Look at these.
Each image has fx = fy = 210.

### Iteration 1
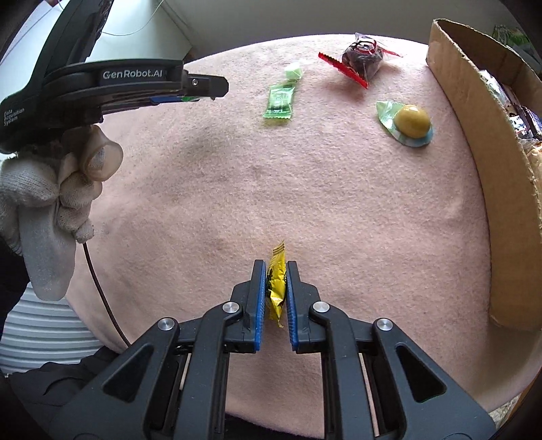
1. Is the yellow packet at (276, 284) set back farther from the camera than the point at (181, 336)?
Yep.
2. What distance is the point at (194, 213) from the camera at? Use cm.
It's about 16.6 cm away.
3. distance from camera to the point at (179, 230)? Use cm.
It's about 16.6 cm away.

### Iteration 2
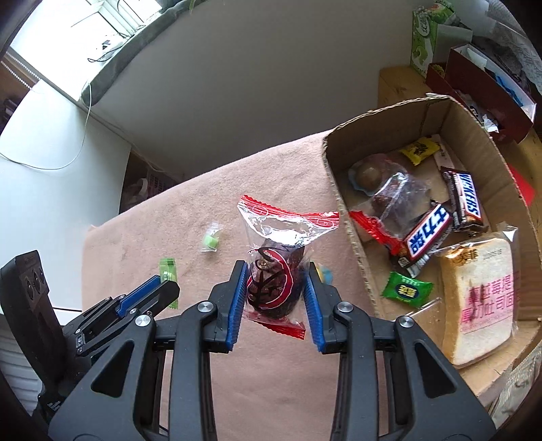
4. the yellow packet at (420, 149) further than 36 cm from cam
Nope.

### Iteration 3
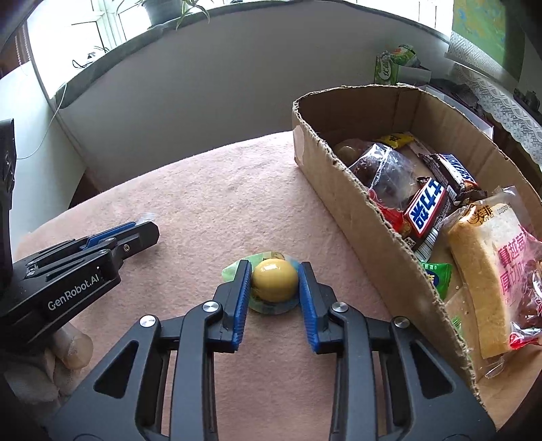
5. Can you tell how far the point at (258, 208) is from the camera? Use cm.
The depth is 16.4 cm.
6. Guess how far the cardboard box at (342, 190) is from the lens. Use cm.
It's about 10.3 cm away.
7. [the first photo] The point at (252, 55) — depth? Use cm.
The point at (252, 55) sits about 21.0 cm away.
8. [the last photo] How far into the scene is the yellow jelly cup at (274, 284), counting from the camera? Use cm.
The camera is 10.8 cm from the yellow jelly cup at (274, 284).
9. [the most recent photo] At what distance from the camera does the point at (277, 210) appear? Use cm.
I'd estimate 16.1 cm.
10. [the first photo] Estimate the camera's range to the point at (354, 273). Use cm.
About 11.7 cm.
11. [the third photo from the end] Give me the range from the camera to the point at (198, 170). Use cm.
I'd say 17.8 cm.
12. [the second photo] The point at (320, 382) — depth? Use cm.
15.4 cm.
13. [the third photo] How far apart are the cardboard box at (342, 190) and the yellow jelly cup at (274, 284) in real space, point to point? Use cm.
I get 6.1 cm.
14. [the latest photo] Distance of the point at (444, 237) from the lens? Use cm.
Looks like 11.1 cm.
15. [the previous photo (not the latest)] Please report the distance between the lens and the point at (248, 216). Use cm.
The depth is 11.3 cm.
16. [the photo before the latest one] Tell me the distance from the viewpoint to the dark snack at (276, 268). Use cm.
Roughly 9.7 cm from the viewpoint.
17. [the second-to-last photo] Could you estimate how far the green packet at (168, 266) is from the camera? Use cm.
It's about 17.6 cm away.
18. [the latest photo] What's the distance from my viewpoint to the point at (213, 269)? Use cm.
Somewhere near 13.9 cm.
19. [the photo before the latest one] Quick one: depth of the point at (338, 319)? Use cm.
It's 7.3 cm away.
